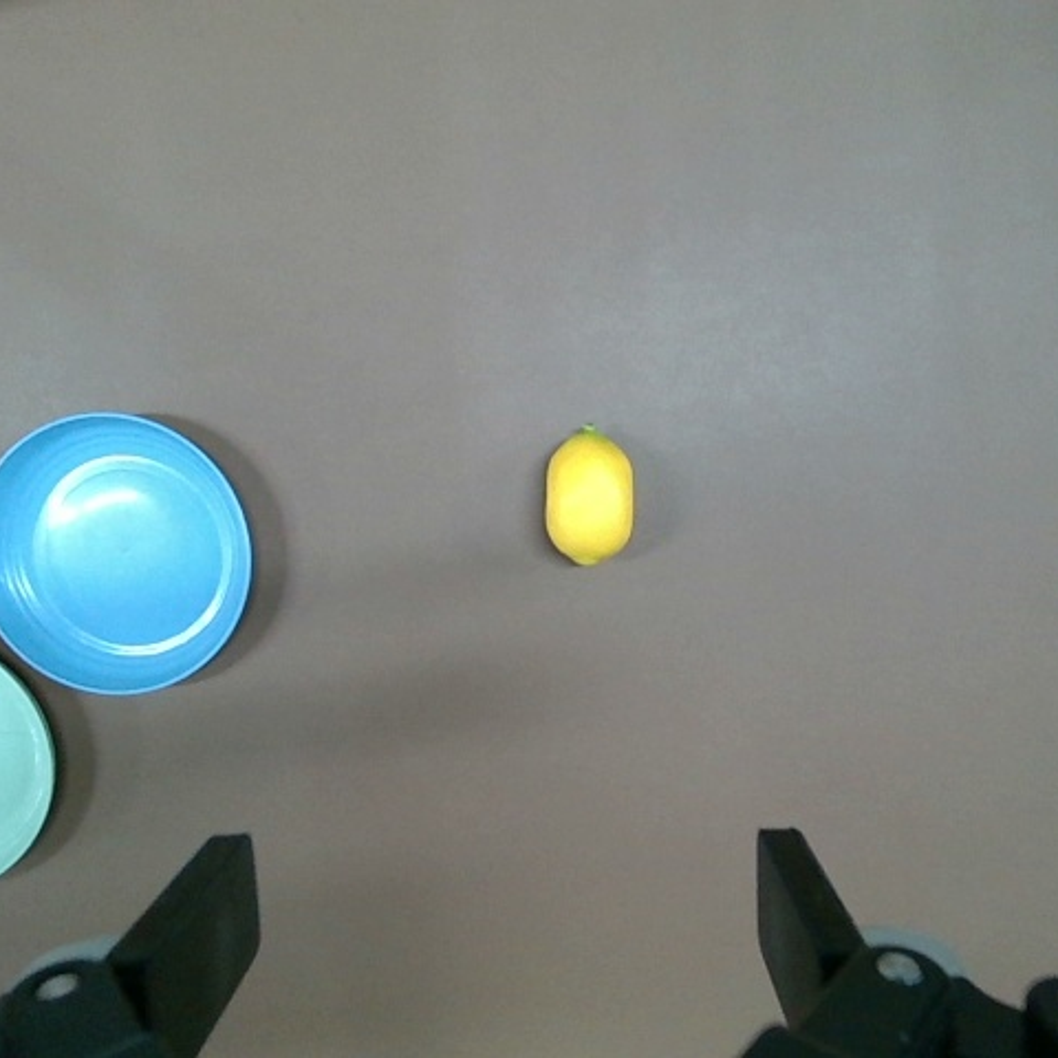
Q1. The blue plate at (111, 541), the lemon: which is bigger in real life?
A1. the blue plate

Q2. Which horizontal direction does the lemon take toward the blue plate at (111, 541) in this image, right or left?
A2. left

